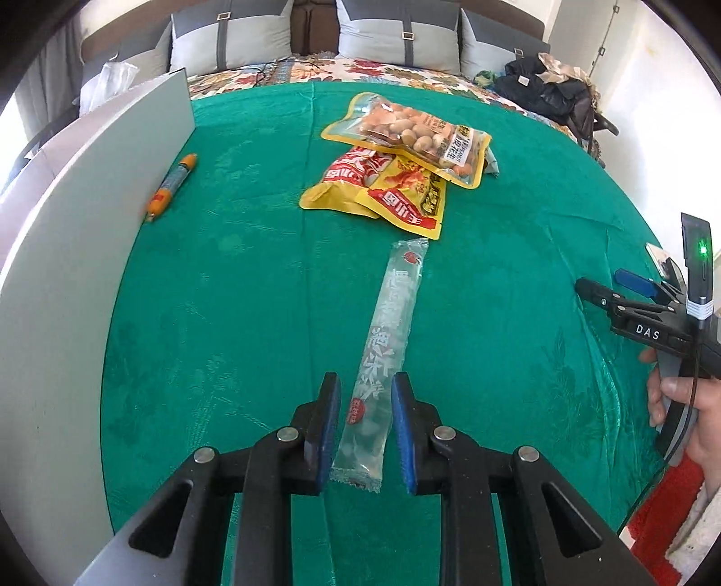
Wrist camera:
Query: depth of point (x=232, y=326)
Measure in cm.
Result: 15.1
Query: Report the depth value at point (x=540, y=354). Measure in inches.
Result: 6.5
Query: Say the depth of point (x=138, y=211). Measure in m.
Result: 0.174
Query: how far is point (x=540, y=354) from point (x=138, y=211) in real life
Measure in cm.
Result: 34.4
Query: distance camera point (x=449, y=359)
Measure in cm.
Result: 15.7
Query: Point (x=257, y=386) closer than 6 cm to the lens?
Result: nope
